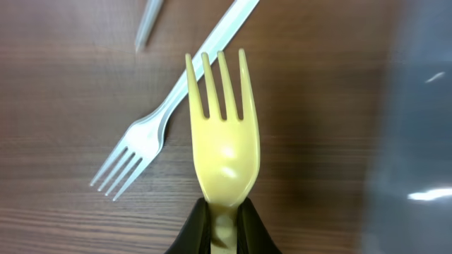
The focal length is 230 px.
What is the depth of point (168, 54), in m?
0.15
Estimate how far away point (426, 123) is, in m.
0.15
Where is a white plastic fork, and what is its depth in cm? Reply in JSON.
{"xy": [137, 149], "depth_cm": 16.6}
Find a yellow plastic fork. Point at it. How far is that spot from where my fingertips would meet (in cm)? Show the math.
Where the fingertips would meet: at (224, 208), depth ~ 9.5 cm
Yellow plastic fork: at (227, 149), depth ~ 9.4 cm
Forward = object depth - fingertip depth = 9.4 - 9.5 = -0.1 cm
Right of the fingertips ~ 0.1 cm
Down from the fingertips ~ -2.5 cm
Distance = sqrt(forward**2 + right**2 + down**2) = sqrt((-0.1)**2 + 0.1**2 + (-2.5)**2) = 2.5 cm
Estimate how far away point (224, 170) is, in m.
0.09
